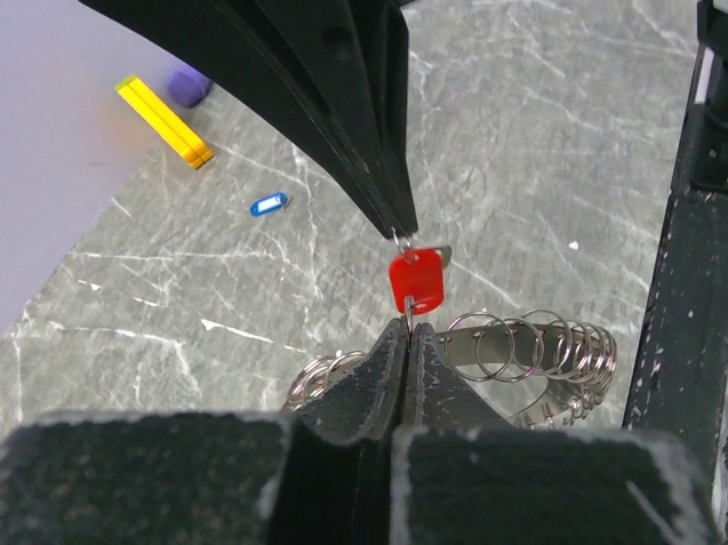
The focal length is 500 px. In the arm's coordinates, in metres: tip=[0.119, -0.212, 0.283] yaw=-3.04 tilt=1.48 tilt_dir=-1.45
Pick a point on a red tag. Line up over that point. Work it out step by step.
Red tag: at (413, 270)
Spot straight below the gripper: (512, 493)
Offset right in the picture ≈ -0.008 m
Offset up in the picture ≈ 0.038 m
Picture right, in the arm's axes = (cos(yaw), sin(yaw)) = (cos(-3.04), sin(-3.04)) = (-0.995, -0.101)
Picture up, in the arm's axes = (-sin(yaw), cos(yaw)) = (0.101, -0.995)
Move = offset right · picture right + offset up · picture up = -0.008 · (-0.995, -0.101) + 0.038 · (0.101, -0.995) = (0.012, -0.037) m
Target = tip + move = (0.119, -0.212) + (0.012, -0.037) = (0.131, -0.249) m
Distance to move = √(0.012² + (-0.037)²) = 0.039 m
Lined up already (within 0.02 m)? 0.039 ≥ 0.02, so no
